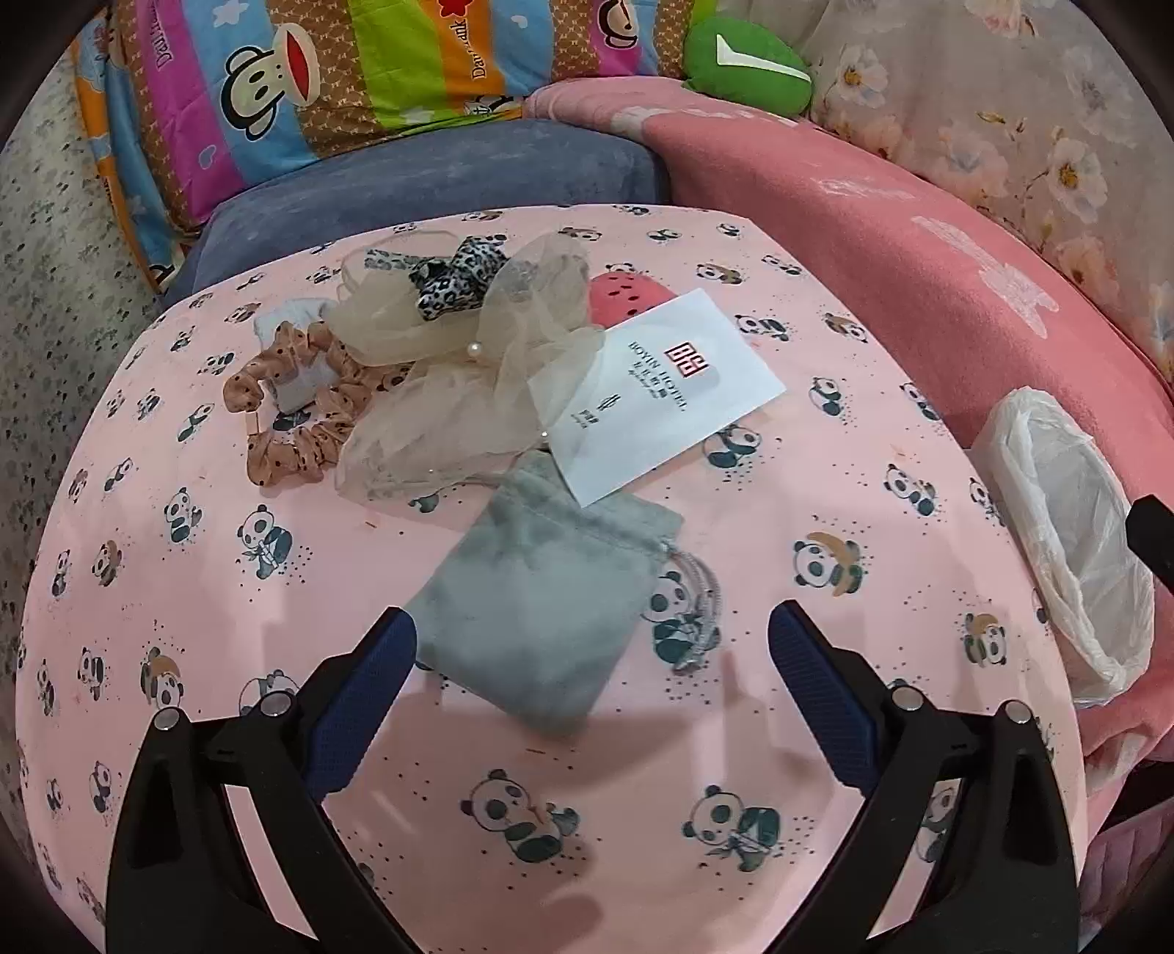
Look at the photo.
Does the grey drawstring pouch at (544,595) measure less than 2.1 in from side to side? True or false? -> False.
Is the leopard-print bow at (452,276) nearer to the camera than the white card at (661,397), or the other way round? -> The leopard-print bow.
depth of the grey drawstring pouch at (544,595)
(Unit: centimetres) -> 15.7 cm.
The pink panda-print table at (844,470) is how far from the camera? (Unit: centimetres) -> 20.0 cm.
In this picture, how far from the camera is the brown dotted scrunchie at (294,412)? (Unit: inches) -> 8.2 in.
